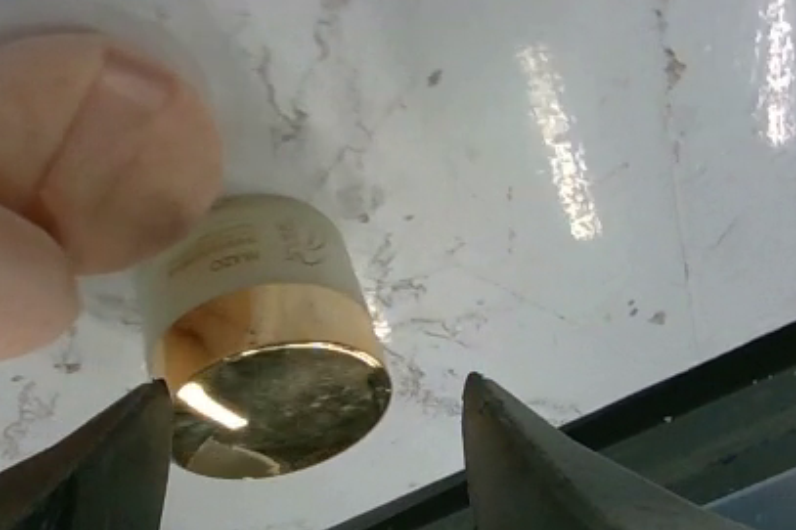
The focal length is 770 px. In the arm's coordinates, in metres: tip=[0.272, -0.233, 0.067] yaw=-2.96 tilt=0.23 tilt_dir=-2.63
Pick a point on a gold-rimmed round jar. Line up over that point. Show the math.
Gold-rimmed round jar: at (263, 345)
Spot straight below the gripper: (298, 328)
Gap right in the image ≈ -0.008 m
Gap up in the image ≈ 0.002 m
Image right, in the arm's axes = (cos(yaw), sin(yaw)) = (cos(-2.96), sin(-2.96)) = (-0.984, -0.181)
Image up, in the arm's axes = (-sin(yaw), cos(yaw)) = (0.181, -0.984)
Move = gap right * image right + gap up * image up = -0.008 * (-0.984, -0.181) + 0.002 * (0.181, -0.984) = (0.008, -0.001) m
New position = tip + move = (0.272, -0.233) + (0.008, -0.001) = (0.280, -0.234) m
Length of the move = sqrt(0.008^2 + (-0.001)^2) = 0.008 m
Lined up before the move (within 0.02 m)? 0.008 < 0.02, so yes
